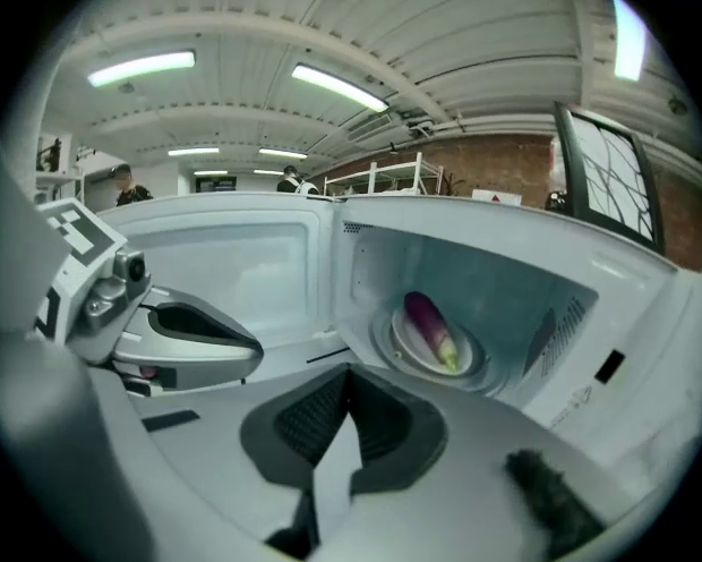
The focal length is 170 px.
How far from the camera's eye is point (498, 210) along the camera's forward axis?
0.281ft

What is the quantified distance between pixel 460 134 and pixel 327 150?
9.569 ft

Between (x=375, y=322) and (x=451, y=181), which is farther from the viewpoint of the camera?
(x=451, y=181)

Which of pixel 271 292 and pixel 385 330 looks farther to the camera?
pixel 385 330

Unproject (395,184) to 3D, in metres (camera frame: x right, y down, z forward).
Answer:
(0.855, -1.852, 2.953)

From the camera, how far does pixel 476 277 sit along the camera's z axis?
321 mm

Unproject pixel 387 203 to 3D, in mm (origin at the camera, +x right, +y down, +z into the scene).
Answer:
(39, -82, 168)

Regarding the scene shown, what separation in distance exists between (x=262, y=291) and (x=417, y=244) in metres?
0.34

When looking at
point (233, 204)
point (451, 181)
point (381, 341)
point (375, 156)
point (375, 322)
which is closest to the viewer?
point (233, 204)

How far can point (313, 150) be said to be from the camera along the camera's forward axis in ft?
11.53

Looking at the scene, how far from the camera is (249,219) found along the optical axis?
0.19 metres

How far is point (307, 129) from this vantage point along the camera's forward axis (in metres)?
2.67

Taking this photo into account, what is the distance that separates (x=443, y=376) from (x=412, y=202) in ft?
0.69

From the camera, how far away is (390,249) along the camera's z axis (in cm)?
34.3

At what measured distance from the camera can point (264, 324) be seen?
0.847 ft

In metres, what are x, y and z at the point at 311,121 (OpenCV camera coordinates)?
(-0.728, -2.930, 2.421)

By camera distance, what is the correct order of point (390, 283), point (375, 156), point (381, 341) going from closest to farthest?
1. point (381, 341)
2. point (390, 283)
3. point (375, 156)

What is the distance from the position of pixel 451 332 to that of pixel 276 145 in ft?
15.94

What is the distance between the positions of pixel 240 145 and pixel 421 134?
3.93 meters

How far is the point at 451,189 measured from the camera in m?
2.20

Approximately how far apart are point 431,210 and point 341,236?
0.484 feet

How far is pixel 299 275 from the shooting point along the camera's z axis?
26.0 centimetres

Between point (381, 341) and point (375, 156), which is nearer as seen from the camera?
point (381, 341)
